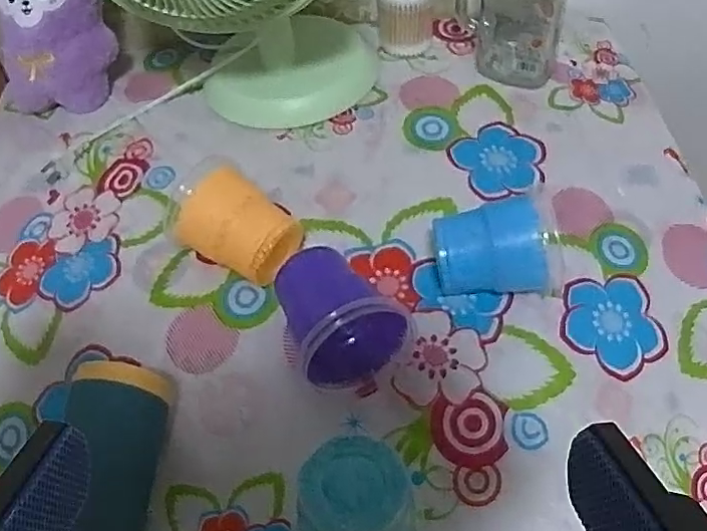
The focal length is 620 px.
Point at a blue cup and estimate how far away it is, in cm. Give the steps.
Location: (501, 247)
Edge pixels: (492, 202), (502, 292)
Size in the image = √((502 − 492)² + (292 − 202)²) = 91 px
True size ≈ 5.9 cm
Distance from the camera = focal length × true size ÷ size in the image = 620 × 5.9 ÷ 91 = 40.2 cm
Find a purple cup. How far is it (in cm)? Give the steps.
Location: (318, 274)
Edge pixels: (276, 275), (382, 367)
Size in the image = √((382 − 276)² + (367 − 275)²) = 140 px
True size ≈ 9.2 cm
Distance from the camera = focal length × true size ÷ size in the image = 620 × 9.2 ÷ 140 = 40.7 cm
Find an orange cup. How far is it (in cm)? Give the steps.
Location: (223, 216)
Edge pixels: (202, 255), (261, 190)
Size in the image = √((261 − 202)² + (255 − 190)²) = 88 px
True size ≈ 6.1 cm
Distance from the camera = focal length × true size ÷ size in the image = 620 × 6.1 ÷ 88 = 43.0 cm
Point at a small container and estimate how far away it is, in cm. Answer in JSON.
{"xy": [357, 497], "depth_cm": 27.5}
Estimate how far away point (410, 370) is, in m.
0.40
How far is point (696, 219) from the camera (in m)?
0.45
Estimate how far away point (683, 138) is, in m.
0.79
